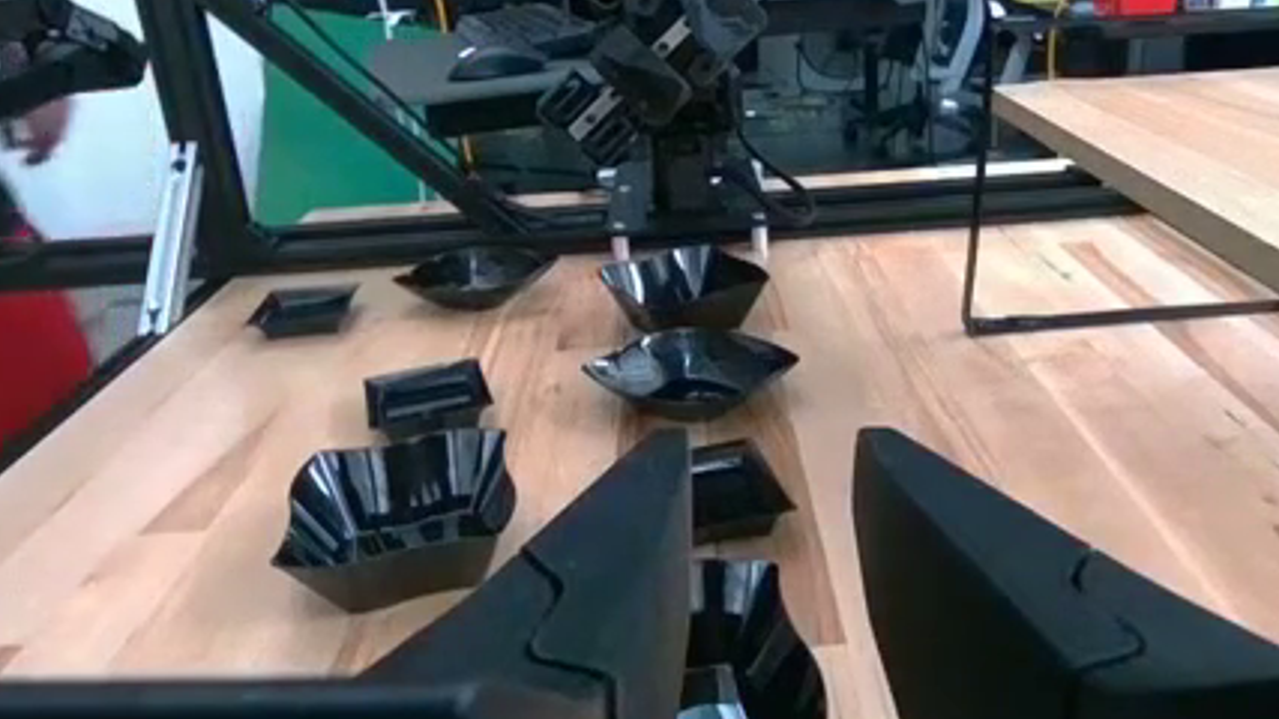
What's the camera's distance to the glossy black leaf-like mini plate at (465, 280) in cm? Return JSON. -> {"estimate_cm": 67.6}
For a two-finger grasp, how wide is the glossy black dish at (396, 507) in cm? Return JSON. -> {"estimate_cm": 8.6}
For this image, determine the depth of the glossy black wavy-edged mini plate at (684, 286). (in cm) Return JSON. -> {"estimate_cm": 59.9}
